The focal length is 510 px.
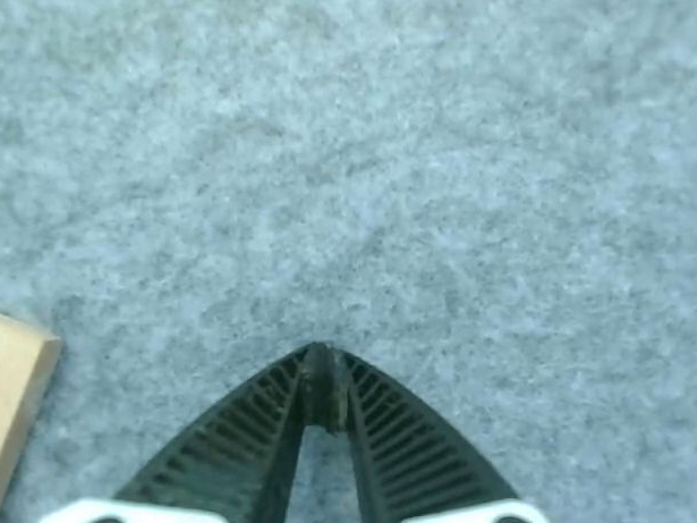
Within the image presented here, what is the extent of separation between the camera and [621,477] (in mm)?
121

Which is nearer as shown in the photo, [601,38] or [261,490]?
[261,490]

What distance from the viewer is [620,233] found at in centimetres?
12.7

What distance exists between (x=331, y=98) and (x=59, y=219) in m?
0.079

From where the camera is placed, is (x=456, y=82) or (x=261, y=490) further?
(x=456, y=82)

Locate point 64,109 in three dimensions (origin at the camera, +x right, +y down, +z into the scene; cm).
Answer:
(-7.7, -4.1, 14.2)

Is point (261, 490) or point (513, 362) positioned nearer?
point (261, 490)

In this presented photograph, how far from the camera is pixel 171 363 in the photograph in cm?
13.0

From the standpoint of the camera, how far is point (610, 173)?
0.426ft

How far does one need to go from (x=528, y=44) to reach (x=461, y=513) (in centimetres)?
11.7

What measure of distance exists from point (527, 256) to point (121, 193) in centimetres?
10.7

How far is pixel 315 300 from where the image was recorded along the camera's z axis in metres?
0.129

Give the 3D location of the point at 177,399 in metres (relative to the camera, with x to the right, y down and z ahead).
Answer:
(-0.043, 0.034, 0.129)

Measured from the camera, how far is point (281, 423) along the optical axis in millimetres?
95

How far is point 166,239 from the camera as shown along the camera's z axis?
134 millimetres

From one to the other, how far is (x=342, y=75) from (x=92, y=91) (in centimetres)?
6.8

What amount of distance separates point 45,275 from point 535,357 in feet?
0.416

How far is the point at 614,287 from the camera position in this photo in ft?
0.413

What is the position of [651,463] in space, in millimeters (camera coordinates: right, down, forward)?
(73, 48, 121)

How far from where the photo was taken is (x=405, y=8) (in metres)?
0.140

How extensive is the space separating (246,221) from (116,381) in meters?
0.052
